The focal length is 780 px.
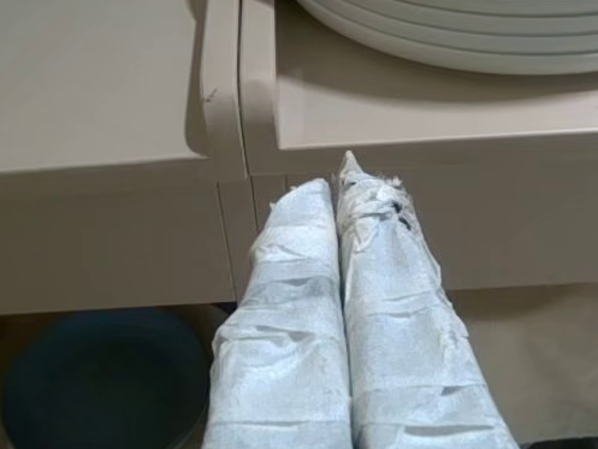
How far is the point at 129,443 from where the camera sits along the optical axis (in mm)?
675

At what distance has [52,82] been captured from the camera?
364 mm

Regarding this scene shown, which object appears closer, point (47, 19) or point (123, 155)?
point (123, 155)

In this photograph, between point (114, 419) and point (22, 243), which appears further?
point (114, 419)

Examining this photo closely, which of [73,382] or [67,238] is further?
[73,382]

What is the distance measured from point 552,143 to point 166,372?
0.494m

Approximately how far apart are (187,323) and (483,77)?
0.465 metres

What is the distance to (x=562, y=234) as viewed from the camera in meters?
0.356

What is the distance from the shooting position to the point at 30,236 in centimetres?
34.7

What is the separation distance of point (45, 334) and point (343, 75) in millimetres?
503

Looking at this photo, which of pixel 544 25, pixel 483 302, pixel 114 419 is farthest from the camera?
pixel 114 419

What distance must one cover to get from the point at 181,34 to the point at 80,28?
55 mm

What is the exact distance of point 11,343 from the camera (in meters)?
0.779

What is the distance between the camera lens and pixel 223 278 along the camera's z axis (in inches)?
14.88

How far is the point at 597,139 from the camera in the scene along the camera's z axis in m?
0.322

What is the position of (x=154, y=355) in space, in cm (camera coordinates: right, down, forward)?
(-13.9, 12.6, 73.9)

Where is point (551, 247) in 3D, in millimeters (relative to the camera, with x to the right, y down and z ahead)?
(117, 11, 362)

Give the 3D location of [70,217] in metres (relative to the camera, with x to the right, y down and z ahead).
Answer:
(-0.101, -0.003, 0.339)

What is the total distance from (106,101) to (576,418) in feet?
1.559

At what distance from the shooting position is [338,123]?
1.076ft

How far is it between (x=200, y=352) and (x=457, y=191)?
44.2cm

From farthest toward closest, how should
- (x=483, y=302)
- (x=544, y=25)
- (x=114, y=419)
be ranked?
(x=114, y=419) > (x=483, y=302) > (x=544, y=25)

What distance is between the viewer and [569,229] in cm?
35.4
